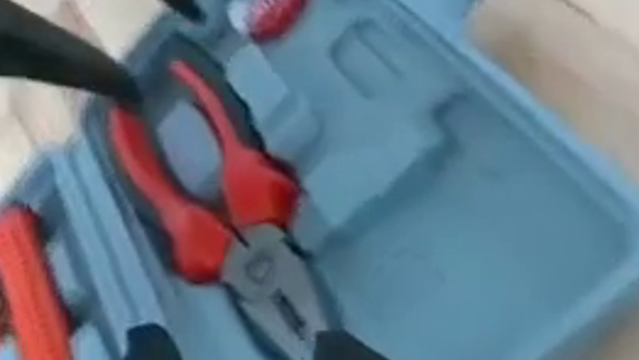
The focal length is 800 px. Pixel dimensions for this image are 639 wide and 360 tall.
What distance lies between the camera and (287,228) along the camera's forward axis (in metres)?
0.246

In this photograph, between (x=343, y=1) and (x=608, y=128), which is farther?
(x=343, y=1)

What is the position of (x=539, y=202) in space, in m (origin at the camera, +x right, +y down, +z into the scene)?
(0.054, 0.006, 0.214)

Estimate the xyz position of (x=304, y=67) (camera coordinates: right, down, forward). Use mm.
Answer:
(-6, -38, 276)

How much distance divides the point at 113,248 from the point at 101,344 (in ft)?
0.113

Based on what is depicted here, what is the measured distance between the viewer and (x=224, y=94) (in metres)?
0.283

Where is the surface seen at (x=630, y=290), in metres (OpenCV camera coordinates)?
(0.068, 0.025, 0.190)

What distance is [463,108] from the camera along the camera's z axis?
23.7 centimetres

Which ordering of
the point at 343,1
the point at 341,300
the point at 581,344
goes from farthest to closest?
the point at 343,1
the point at 341,300
the point at 581,344

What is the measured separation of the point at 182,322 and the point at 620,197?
0.423 ft

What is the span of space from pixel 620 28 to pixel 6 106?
0.309 metres

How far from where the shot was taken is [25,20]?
0.747ft

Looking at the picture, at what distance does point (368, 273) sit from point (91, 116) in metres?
0.148

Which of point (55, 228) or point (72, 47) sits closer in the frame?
point (72, 47)

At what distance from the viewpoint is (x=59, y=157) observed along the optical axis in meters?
0.312

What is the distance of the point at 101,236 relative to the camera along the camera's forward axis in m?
0.285

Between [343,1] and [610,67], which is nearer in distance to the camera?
[610,67]

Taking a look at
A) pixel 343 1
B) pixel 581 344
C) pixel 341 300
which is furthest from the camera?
pixel 343 1

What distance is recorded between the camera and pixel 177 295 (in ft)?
0.837

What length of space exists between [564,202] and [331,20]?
10.6 centimetres

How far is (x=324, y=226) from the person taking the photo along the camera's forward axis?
0.240 meters

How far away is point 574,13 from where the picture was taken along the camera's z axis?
0.239 metres

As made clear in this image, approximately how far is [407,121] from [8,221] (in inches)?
6.94
